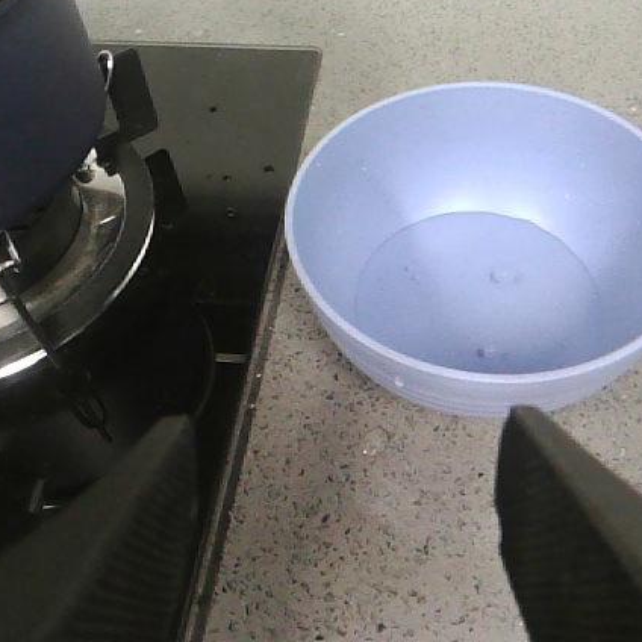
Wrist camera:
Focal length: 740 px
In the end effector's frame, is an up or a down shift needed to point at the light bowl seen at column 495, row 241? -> Down.
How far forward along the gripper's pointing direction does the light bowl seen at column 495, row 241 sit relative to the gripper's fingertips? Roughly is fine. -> ~223 millimeters.
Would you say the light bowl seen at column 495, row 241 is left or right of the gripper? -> Right.
